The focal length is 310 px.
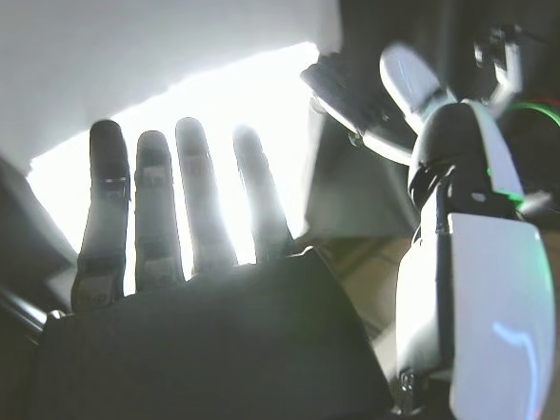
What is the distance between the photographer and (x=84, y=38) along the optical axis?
0.361 m

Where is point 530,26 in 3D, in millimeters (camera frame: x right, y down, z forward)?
(528, -390, 629)

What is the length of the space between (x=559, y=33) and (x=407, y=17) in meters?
0.317

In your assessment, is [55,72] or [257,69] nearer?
[55,72]

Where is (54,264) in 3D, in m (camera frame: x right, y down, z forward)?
(-0.511, 0.122, 0.659)

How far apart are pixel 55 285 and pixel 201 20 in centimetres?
64.9

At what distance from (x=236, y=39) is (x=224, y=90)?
0.078 m

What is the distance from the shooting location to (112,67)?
15.52 inches

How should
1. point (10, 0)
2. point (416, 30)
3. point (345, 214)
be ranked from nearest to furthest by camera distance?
point (10, 0) < point (416, 30) < point (345, 214)

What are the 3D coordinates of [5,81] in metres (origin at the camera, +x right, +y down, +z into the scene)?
(-0.305, -0.144, 0.324)

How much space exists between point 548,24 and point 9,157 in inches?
38.64

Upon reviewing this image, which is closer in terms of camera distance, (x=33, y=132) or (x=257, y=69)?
(x=33, y=132)

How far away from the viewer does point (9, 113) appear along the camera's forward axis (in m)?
0.338

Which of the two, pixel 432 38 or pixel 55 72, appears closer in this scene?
pixel 55 72

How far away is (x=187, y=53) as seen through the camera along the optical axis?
0.450 m

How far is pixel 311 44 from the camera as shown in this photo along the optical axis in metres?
0.588

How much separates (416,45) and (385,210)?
0.456 meters

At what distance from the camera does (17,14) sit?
31.0 cm

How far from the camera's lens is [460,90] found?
28.69 inches

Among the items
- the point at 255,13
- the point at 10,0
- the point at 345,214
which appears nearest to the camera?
the point at 10,0

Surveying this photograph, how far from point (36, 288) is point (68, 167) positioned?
1.407 ft

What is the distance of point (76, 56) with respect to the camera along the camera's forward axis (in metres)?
0.363

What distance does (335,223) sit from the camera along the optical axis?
103.4 cm
